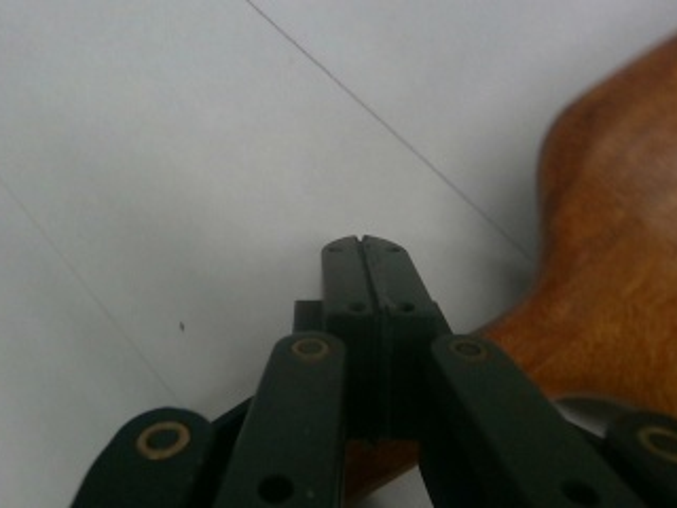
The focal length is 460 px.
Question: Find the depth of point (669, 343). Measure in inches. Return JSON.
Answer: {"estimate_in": 2.8}

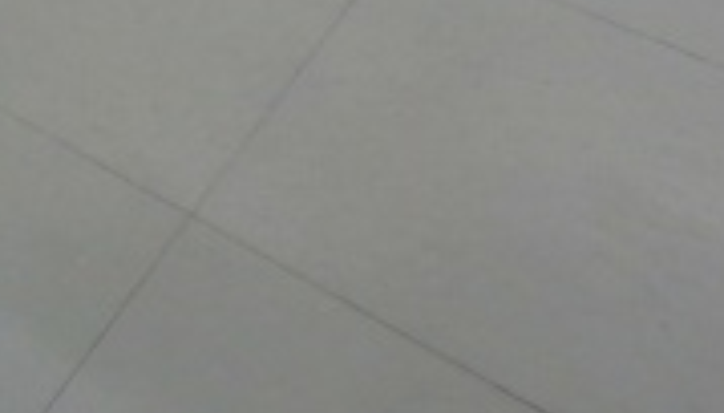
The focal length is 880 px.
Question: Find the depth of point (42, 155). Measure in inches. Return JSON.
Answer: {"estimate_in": 8.1}

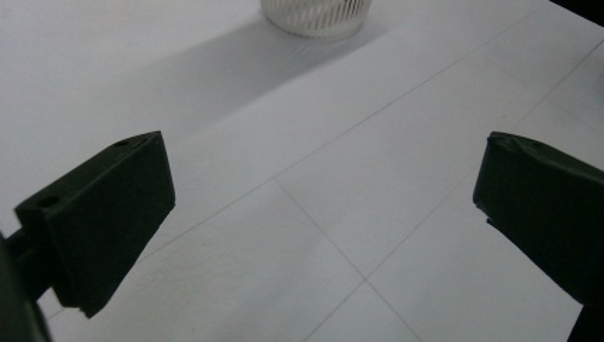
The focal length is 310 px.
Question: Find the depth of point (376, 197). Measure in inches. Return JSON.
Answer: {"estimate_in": 9.0}

